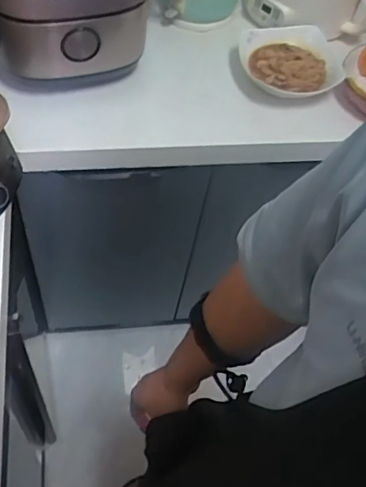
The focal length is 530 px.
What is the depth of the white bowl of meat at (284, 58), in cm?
94.0
